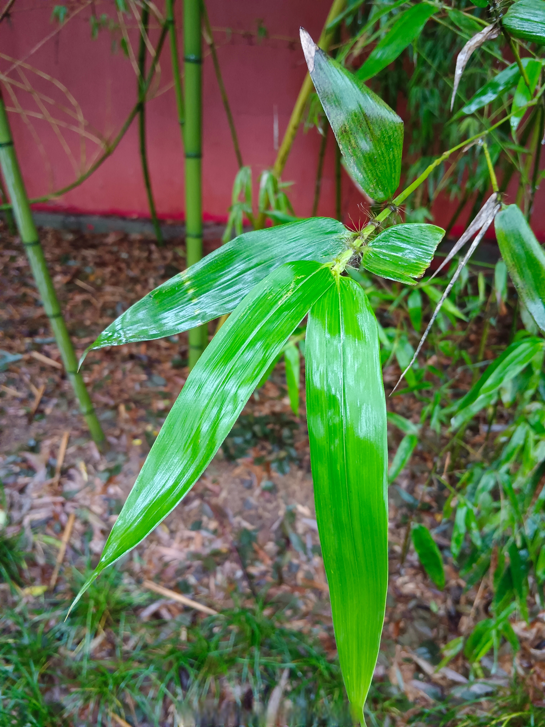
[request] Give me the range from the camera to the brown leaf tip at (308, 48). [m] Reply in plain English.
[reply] The distance from the camera to the brown leaf tip at (308, 48) is 0.245 metres.
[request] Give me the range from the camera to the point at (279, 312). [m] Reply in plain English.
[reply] The distance from the camera to the point at (279, 312) is 0.233 metres.
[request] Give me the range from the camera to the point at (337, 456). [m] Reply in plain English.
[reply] The distance from the camera to the point at (337, 456) is 0.217 metres.
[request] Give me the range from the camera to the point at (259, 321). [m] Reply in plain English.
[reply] The distance from the camera to the point at (259, 321) is 0.231 metres.
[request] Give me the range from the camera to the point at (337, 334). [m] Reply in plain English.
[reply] The distance from the camera to the point at (337, 334) is 0.230 metres.
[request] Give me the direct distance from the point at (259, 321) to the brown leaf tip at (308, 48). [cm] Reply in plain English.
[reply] The point at (259, 321) and the brown leaf tip at (308, 48) sit about 12.8 centimetres from each other.
